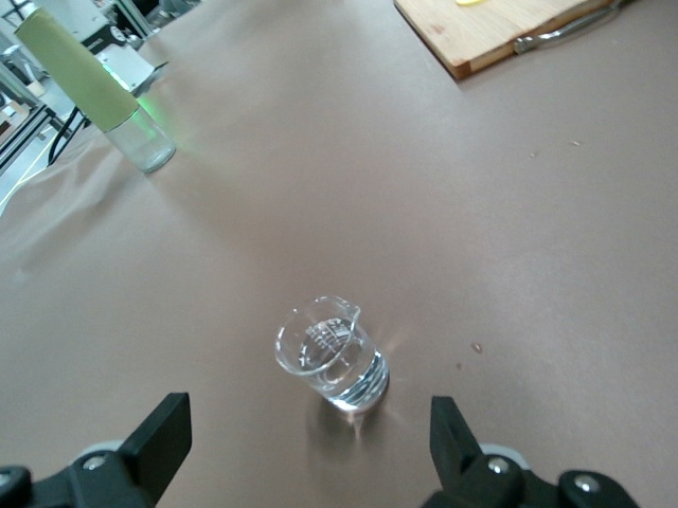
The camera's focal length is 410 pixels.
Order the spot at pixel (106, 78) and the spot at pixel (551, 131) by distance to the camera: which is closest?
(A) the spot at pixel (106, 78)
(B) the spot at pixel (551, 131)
B
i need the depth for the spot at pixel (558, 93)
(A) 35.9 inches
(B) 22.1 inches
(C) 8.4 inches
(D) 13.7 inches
D
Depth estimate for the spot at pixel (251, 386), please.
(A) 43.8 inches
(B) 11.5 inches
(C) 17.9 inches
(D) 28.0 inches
B
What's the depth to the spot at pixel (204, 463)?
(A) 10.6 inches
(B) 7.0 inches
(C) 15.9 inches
A
